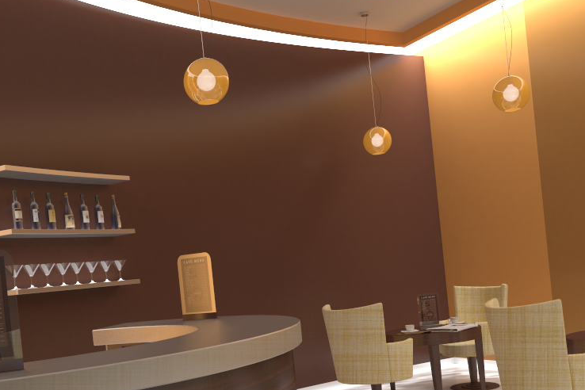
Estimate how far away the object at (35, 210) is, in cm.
521.4
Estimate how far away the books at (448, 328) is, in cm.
629.7
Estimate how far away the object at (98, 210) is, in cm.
576.4
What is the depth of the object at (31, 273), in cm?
515.0
